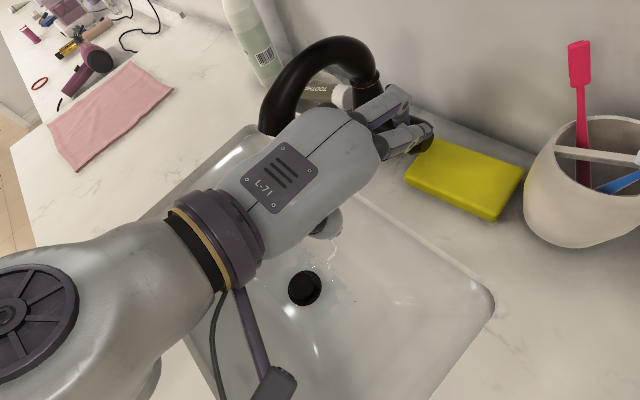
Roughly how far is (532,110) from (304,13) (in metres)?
0.360

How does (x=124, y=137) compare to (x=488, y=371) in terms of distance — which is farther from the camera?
(x=124, y=137)

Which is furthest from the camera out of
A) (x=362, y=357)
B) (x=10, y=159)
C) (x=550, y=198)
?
(x=10, y=159)

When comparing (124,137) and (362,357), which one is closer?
(362,357)

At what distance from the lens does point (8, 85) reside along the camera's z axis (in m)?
2.625

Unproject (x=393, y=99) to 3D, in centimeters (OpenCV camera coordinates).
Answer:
(5.5, -7.5, 23.1)

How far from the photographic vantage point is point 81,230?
0.525 meters

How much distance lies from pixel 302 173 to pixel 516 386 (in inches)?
10.18

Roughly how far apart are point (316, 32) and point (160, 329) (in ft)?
1.627

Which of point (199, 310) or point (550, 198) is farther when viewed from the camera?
point (550, 198)

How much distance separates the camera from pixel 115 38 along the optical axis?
1.168 metres

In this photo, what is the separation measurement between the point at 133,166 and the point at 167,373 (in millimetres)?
386

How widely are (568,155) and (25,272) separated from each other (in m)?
0.343

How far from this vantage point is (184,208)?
0.551ft

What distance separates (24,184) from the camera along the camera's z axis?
655mm

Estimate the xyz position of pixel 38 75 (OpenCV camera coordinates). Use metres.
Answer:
(-1.094, -0.484, 1.199)

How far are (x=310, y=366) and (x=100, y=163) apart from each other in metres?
0.553

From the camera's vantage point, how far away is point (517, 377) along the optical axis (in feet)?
0.866

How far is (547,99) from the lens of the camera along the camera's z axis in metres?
0.305

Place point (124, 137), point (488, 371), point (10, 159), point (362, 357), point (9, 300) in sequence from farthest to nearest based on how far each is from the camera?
point (10, 159) → point (124, 137) → point (362, 357) → point (488, 371) → point (9, 300)

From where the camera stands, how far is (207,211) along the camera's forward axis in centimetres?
16.3

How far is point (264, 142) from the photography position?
558 millimetres

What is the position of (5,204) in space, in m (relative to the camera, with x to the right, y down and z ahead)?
(-2.332, 0.033, 2.287)
